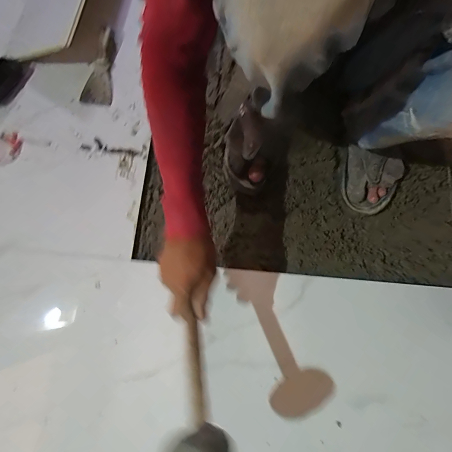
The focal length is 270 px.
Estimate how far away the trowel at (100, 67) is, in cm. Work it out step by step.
Endpoints: (105, 27), (96, 104)
Physical span ≈ 17.3 cm
Span in the image = √((105 − 96)² + (104 − 27)²) = 78 px
Depth = focal length × physical span ÷ span in the image = 270 × 17.3 ÷ 78 = 59.9 cm
